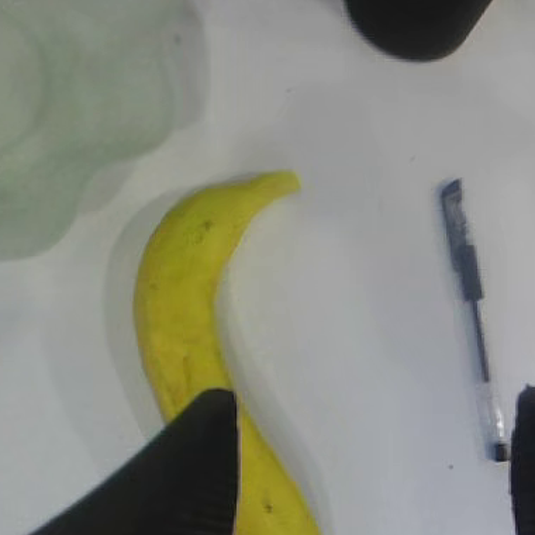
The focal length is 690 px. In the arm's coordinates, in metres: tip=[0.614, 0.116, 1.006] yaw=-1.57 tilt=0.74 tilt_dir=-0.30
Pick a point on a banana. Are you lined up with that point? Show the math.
Banana: pixel (196, 240)
Spot straight below the gripper: (253, 469)
Offset right in the picture ≈ -0.032 m
Offset up in the picture ≈ 0.094 m
Picture right, in the arm's axes = (cos(yaw), sin(yaw)) = (cos(-1.57), sin(-1.57)) = (0.001, -1.000)
Picture up, in the arm's axes = (-sin(yaw), cos(yaw)) = (1.000, 0.001)
Move = offset right · picture right + offset up · picture up = -0.032 · (0.001, -1.000) + 0.094 · (1.000, 0.001) = (0.094, 0.032) m
Goal = tip + move = (0.614, 0.116) + (0.094, 0.032) = (0.708, 0.148) m
Distance to move = √(0.094² + 0.032²) = 0.099 m
Lined up (within 0.02 m)? 0.099 ≥ 0.02, so no
